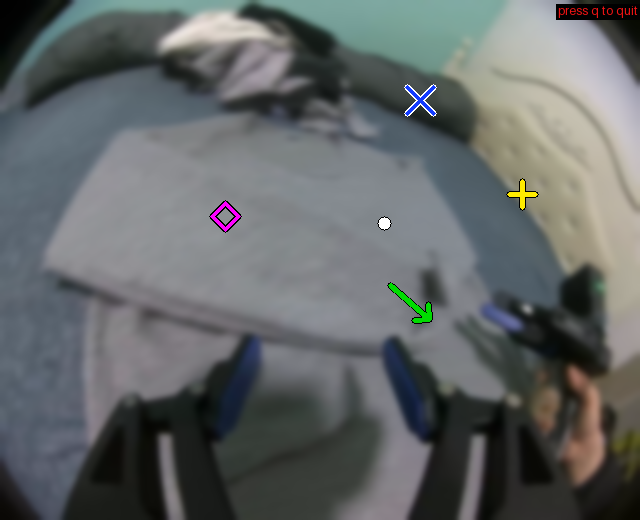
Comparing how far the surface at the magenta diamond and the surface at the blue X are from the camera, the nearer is the surface at the magenta diamond.
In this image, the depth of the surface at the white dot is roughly 281 millimetres.
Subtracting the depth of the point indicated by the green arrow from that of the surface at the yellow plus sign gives 465 millimetres.
